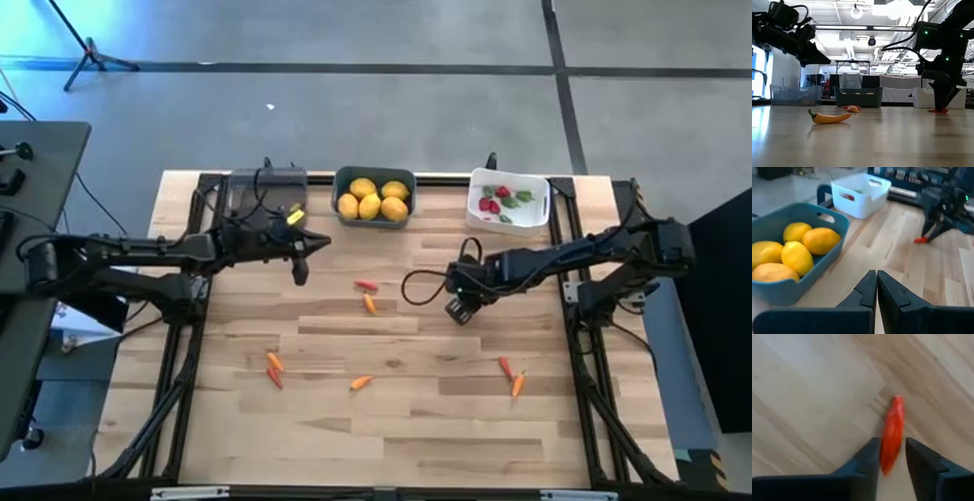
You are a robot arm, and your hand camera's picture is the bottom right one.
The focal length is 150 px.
Can u tell how long the red chili pepper @ x=891, y=434 is
Reply in plain English.
Around 5.6cm, longest side.

Quick check: width of the red chili pepper @ x=891, y=434? Reply in plain English.
I'd put it at 1.4cm.

